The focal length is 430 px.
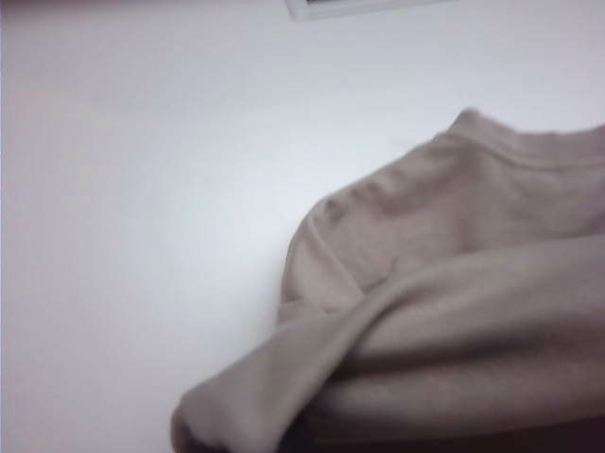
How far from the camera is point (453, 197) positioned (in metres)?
0.242

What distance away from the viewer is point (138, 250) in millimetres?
223

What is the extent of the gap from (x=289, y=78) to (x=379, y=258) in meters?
0.132

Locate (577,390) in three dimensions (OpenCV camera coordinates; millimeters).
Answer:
(113, 69, 182)

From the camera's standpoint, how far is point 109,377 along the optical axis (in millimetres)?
198

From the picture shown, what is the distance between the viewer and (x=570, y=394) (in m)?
0.181

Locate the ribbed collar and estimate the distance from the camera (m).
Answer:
[529, 145], 0.261 m

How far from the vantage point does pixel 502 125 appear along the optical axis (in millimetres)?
262

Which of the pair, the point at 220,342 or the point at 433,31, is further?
the point at 433,31

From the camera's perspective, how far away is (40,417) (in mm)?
189

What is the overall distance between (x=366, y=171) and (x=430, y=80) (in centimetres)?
8.4

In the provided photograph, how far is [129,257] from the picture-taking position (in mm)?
221

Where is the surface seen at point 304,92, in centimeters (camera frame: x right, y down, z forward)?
(-0.4, -8.6, 27.2)

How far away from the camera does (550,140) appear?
10.50 inches

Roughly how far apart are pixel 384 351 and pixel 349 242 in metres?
0.071

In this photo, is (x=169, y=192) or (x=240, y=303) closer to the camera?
(x=240, y=303)

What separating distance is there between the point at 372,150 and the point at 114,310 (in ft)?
0.542

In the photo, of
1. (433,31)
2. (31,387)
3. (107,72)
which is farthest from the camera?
(433,31)
